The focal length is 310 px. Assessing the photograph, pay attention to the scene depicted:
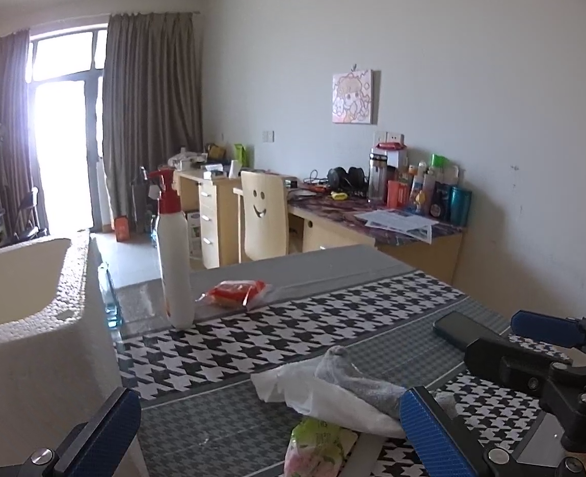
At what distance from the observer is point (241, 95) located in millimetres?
2648

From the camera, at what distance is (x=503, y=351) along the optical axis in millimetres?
108

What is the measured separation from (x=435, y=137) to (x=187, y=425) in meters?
1.366

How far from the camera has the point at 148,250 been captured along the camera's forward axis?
109.52 inches

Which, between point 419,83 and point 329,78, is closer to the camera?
point 419,83

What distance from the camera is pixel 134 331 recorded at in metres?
0.361

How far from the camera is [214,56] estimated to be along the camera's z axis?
9.998ft

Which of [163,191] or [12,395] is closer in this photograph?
[12,395]

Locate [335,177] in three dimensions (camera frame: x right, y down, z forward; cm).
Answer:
(19.7, -29.0, 145.1)

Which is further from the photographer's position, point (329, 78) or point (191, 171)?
point (191, 171)

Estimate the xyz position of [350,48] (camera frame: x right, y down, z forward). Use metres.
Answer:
(0.334, -1.082, 1.513)

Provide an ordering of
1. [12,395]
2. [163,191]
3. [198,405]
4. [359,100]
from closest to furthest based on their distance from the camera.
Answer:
[12,395]
[198,405]
[163,191]
[359,100]

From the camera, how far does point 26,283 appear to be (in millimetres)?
200

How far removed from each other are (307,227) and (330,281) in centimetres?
60.1

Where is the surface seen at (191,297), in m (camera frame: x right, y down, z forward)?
(-0.127, 0.072, 0.376)

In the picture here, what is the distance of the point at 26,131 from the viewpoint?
241.7cm

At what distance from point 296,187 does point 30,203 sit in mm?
2346

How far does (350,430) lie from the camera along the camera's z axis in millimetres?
220

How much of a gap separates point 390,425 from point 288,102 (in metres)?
2.172

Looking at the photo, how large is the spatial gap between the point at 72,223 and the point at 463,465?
4102 mm

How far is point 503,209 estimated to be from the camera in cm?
100.5

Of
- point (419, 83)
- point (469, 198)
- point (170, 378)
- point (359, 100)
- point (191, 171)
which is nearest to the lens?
point (170, 378)

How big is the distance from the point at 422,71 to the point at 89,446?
1551mm
